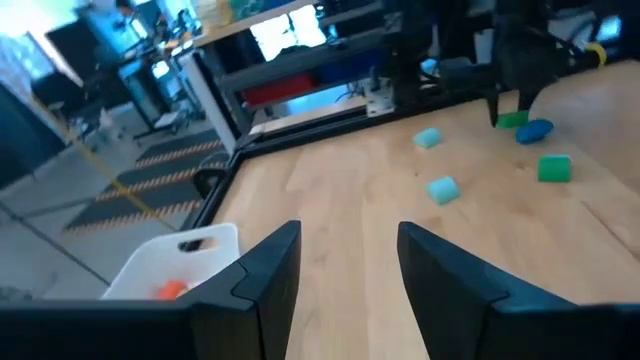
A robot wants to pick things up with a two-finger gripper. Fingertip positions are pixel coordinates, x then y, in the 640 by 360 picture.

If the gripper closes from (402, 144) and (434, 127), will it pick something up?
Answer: No

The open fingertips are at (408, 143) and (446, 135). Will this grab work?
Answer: Yes

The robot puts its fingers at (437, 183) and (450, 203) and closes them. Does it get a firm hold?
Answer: Yes

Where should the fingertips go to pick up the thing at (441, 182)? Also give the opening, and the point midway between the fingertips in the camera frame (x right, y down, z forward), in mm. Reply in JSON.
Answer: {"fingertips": [[424, 196], [462, 187]], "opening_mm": 47, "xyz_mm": [154, 11, 411]}

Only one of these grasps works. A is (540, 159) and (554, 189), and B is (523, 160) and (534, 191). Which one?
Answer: A

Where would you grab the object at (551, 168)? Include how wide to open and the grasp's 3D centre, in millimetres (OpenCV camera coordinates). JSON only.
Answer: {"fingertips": [[527, 170], [582, 173]], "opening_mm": 53, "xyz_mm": [271, -13, 377]}

